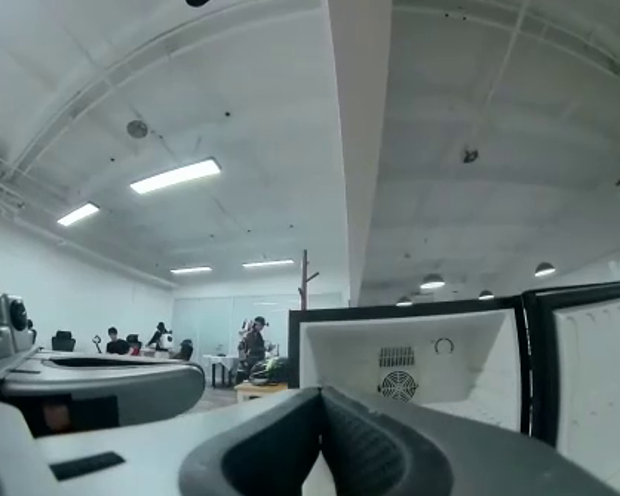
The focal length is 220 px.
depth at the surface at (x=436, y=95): 6.4 ft
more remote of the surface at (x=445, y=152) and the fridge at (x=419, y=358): the surface at (x=445, y=152)
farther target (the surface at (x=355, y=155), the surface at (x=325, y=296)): the surface at (x=325, y=296)
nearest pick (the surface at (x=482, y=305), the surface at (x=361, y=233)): the surface at (x=482, y=305)
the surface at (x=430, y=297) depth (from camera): 17.5 ft
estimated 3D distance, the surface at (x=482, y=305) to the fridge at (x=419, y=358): 0.8 ft
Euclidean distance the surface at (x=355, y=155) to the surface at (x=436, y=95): 5.7 ft
